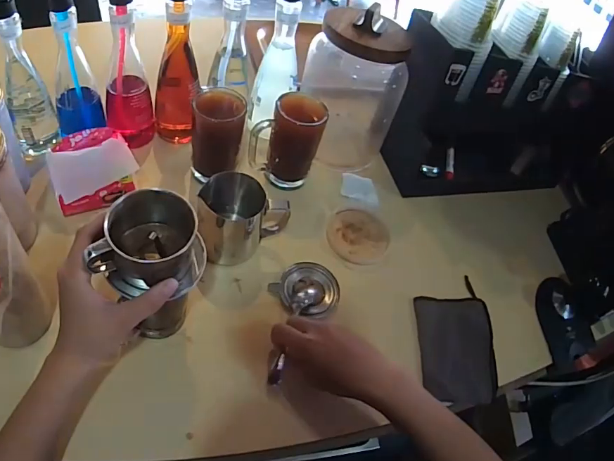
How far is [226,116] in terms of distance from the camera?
509 mm

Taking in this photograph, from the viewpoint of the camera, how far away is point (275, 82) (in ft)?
1.950

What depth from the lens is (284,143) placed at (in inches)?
22.29

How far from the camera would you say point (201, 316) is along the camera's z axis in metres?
0.472

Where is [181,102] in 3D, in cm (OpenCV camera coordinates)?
(-17.0, -17.9, 56.3)

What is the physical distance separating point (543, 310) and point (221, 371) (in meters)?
0.502

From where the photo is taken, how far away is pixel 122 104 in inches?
20.90

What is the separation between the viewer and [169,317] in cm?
43.0

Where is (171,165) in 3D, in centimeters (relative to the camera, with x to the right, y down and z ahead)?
(-19.2, -9.4, 59.1)

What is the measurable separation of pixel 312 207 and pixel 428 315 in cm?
22.0

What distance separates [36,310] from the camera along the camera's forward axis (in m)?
0.388

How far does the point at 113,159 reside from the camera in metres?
0.484

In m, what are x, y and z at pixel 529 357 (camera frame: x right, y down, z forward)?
(0.339, 0.181, 0.556)

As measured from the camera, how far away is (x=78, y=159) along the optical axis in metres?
0.466
